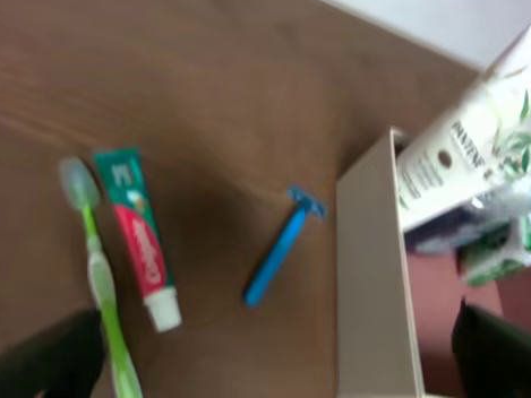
To drag the toothpaste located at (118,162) away from the centre of the photo, which way should it be pulled, left or right?

left

After a horizontal flip of this photo, the gripper would be on which side of the toothpaste: left or right?

left

